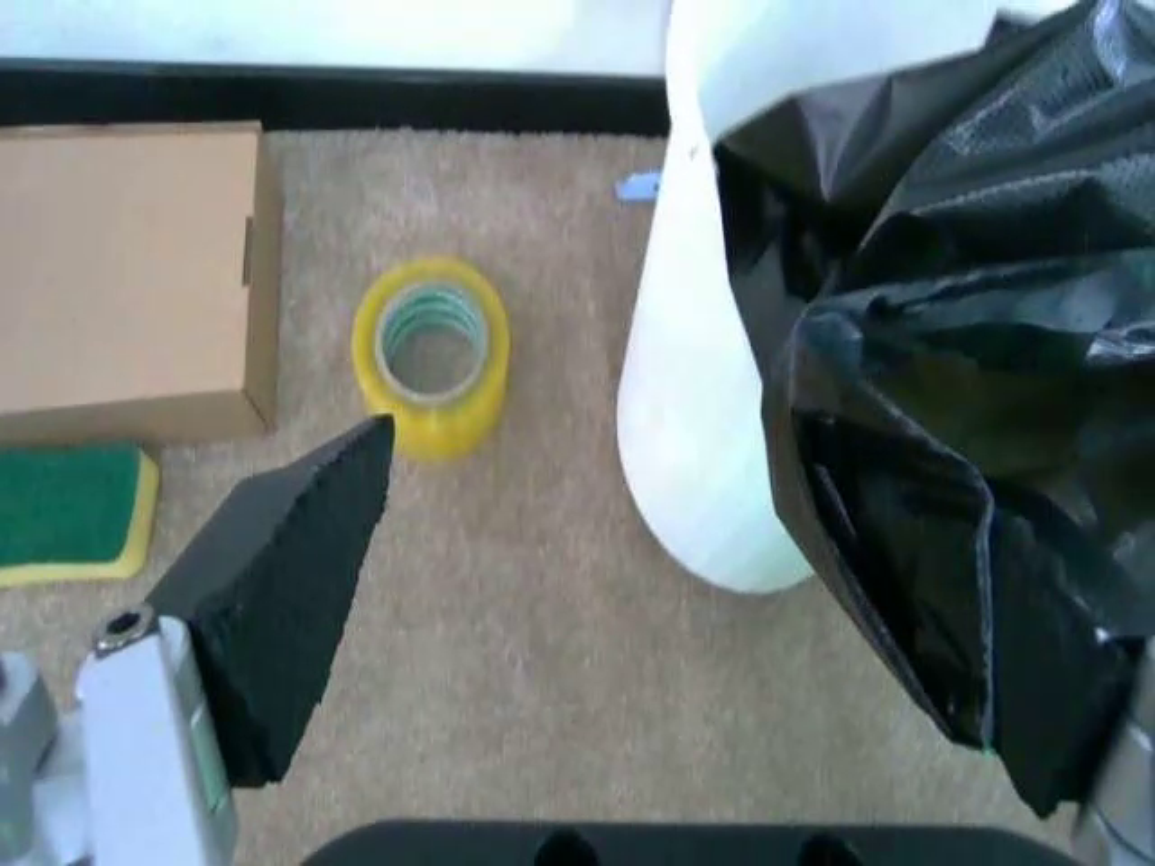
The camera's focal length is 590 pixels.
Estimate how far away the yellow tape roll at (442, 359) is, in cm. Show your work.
Actual size ~ 10.5 cm
Edge pixels: (352, 359), (508, 359)
Size in the image = 508 - 352 = 156 px
Distance = focal length * actual size / size in the image = 590 * 10.5 / 156 = 39.7 cm
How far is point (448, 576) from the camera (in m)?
0.40
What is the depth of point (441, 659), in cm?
38.5
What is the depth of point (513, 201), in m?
0.50
